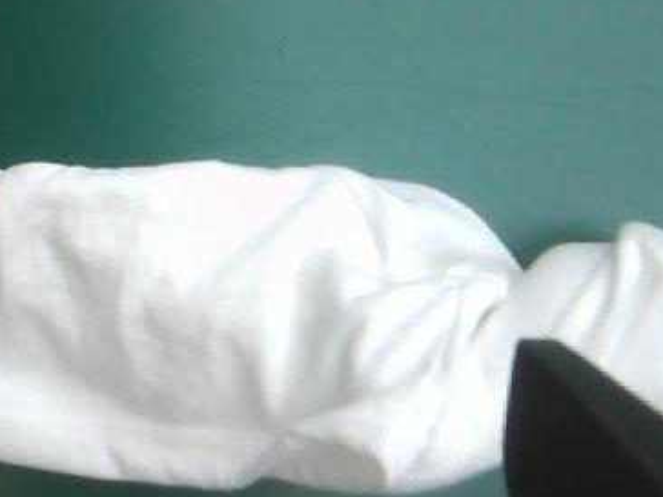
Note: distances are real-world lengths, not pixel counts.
the spot at (638, 308) distance from the spot at (401, 306)	6.5 centimeters
the spot at (305, 153) distance from the spot at (332, 359)	7.2 centimeters
the spot at (414, 408) distance from the spot at (55, 144)	13.6 centimeters
distance from camera to the spot at (55, 144)	27.9 centimeters
